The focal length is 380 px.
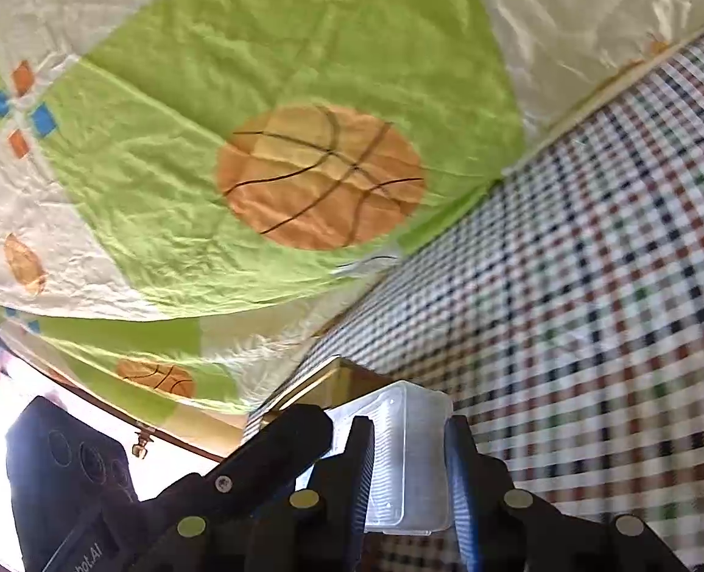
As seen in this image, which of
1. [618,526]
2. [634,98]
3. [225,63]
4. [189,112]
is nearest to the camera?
[618,526]

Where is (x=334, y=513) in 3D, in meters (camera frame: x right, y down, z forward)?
(-0.005, 0.048, 0.069)

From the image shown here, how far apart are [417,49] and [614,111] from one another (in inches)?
5.67

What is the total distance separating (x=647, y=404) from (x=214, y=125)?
0.33 metres

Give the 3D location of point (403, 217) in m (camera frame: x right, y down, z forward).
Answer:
(0.042, -0.057, 0.306)

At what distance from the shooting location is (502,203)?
0.28 m

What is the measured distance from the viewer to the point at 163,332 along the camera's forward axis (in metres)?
0.53

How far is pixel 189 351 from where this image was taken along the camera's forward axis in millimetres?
548

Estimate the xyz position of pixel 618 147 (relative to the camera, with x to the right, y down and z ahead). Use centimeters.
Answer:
(16.5, -9.6, 18.4)

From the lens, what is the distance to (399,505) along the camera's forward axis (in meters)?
0.10

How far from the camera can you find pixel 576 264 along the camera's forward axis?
7.12 inches

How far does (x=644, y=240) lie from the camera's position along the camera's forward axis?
0.469 feet

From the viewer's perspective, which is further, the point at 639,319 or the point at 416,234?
the point at 416,234

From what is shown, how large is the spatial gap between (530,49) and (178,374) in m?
0.66

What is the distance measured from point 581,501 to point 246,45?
326mm

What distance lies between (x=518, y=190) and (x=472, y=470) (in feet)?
0.81

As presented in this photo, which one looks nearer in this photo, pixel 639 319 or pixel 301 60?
pixel 639 319

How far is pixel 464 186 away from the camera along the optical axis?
281mm

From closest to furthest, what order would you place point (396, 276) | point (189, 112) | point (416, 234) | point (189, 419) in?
point (189, 112)
point (416, 234)
point (396, 276)
point (189, 419)

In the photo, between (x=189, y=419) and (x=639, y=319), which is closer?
(x=639, y=319)

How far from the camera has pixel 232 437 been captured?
2.577 feet

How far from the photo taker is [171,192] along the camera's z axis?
31.9 cm

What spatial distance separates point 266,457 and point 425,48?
239mm
